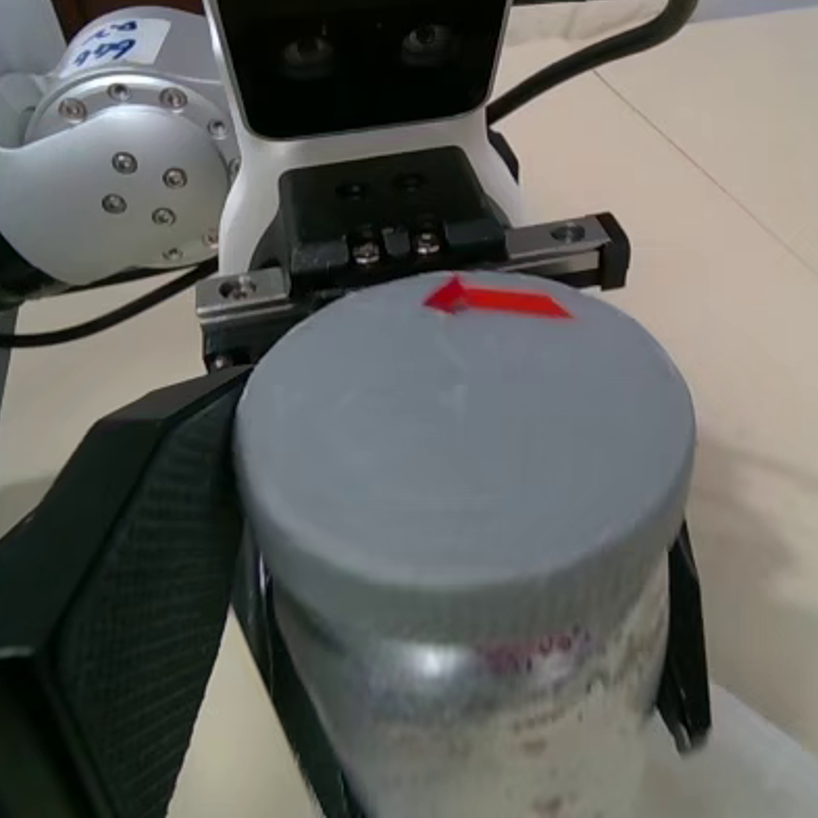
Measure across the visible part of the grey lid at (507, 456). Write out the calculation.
True size ≈ 4.6 cm
Edges: (236, 456), (692, 456)
Size in the image = 692 - 236 = 456 px
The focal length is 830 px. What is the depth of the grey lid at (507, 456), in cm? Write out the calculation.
Depth = focal length × true size / size in the image = 830 × 4.6 / 456 = 8.4 cm
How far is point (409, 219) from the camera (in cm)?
14.1
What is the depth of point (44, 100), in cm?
19.9
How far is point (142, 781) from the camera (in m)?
0.066
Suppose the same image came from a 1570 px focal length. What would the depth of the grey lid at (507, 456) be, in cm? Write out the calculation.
Depth = focal length × true size / size in the image = 1570 × 4.6 / 456 = 15.8 cm
